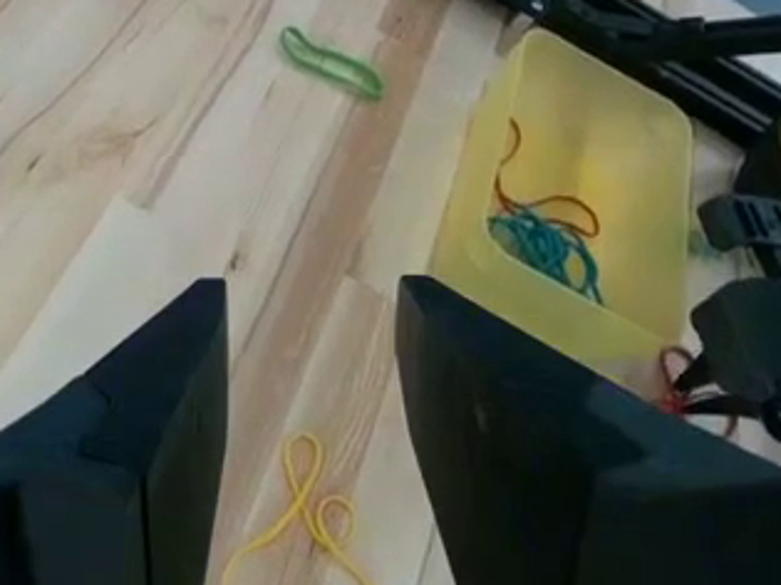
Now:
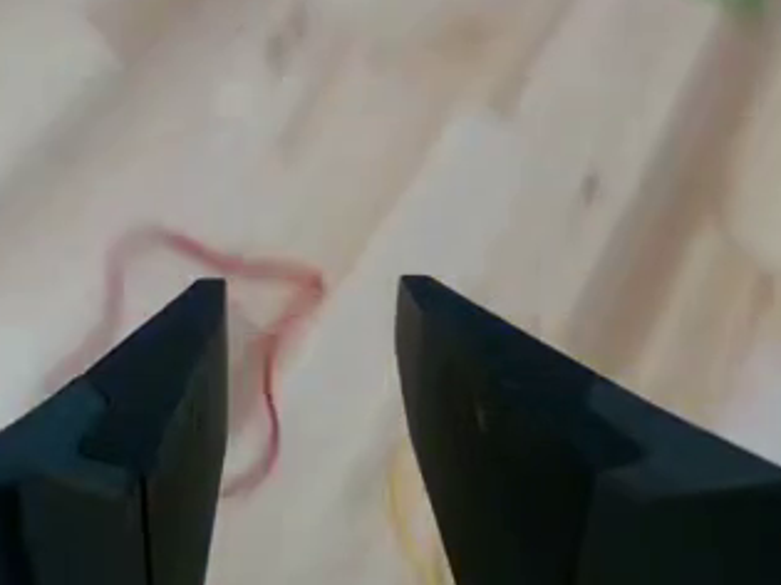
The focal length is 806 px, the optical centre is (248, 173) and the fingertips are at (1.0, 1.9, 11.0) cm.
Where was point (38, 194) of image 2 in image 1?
out of view
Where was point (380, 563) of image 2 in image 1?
out of view
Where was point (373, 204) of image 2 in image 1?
[26, 303]
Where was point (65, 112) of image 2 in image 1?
out of view
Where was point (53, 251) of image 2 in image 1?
out of view
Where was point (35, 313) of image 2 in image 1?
out of view
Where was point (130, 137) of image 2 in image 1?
out of view
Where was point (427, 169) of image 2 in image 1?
[80, 264]
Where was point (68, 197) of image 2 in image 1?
out of view
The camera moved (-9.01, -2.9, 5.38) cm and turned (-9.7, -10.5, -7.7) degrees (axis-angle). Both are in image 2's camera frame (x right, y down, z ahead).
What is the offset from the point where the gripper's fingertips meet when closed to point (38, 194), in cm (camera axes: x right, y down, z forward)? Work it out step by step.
Same point in image 1: out of view, so can't triangulate
Estimated depth ≈ 31.8 cm
Right of the camera = (x − centre x) × depth / focal length = (38 − 248) × 31.8 / 806 = -8.3 cm
Down from the camera = (y − centre y) × depth / focal length = (194 − 173) × 31.8 / 806 = 0.8 cm
From the fingertips = (right, down, depth) − fingertips = (-8.3, 0.8, 31.8) − (1.0, 1.9, 11.0) = (-9.3, -1.1, 20.8) cm
Would closing now pinch that exact spot? no
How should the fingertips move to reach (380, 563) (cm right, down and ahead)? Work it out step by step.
Same point in image 1: out of view, so can't triangulate
Estimated depth ≈ 30.1 cm
Right of the camera ≈ 5.0 cm
Down from the camera ≈ 14.7 cm
From the fingertips = (right, down, depth) − fingertips = (5.0, 14.7, 30.1) − (1.0, 1.9, 11.0) = (4.0, 12.8, 19.1) cm
Would closing now pinch that exact spot? no
